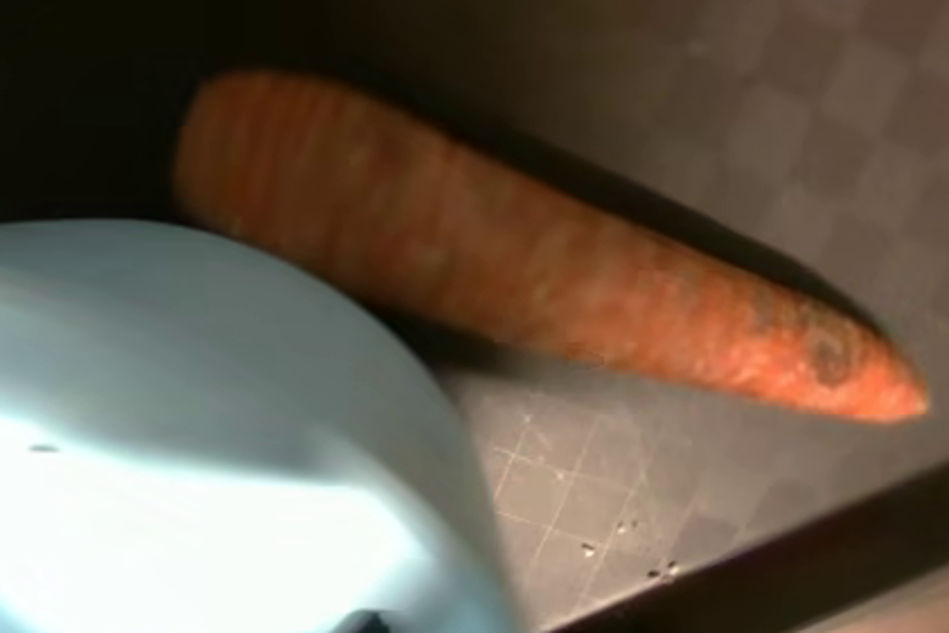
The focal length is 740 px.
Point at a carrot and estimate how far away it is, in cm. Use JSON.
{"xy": [316, 172], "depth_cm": 10.3}
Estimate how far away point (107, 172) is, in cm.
11.5
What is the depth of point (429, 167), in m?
0.106
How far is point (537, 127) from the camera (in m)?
0.119
